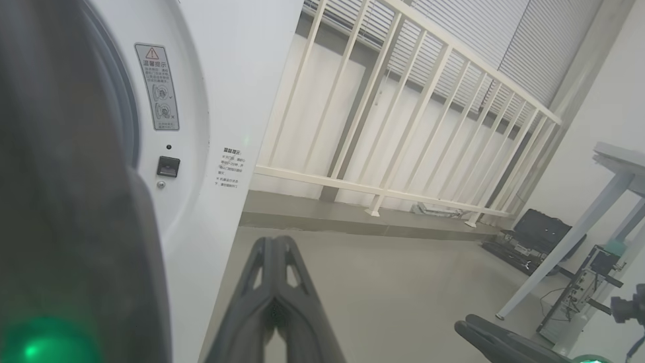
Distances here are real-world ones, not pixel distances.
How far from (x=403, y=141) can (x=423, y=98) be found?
0.197 metres

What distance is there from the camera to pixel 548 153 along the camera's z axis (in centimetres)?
211.6

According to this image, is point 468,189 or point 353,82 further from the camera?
point 468,189

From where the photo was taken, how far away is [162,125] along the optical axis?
0.305m

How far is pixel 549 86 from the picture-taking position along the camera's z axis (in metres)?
1.987

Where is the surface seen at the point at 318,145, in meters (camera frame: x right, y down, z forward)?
(-0.021, -0.151, 1.417)

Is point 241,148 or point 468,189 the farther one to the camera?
point 468,189

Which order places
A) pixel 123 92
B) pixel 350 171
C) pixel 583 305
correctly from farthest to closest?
1. pixel 350 171
2. pixel 583 305
3. pixel 123 92

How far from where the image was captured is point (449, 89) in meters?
1.539

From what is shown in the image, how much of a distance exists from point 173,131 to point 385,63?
3.871ft

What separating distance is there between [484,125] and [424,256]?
0.749 meters

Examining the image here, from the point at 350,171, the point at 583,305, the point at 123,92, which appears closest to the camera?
the point at 123,92

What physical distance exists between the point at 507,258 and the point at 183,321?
1.808 metres

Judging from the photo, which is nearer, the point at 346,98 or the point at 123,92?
the point at 123,92

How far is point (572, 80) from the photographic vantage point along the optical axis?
6.605 ft

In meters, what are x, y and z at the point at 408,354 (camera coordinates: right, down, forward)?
(0.226, 0.458, 0.884)

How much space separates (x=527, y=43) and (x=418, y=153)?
0.819m

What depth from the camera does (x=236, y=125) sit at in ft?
1.089

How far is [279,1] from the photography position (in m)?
0.307

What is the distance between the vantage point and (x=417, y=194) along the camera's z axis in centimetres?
171.1

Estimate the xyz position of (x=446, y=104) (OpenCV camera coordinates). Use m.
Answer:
(0.553, -0.347, 1.547)

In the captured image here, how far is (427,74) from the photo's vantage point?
145.1cm

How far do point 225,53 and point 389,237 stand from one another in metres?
1.385
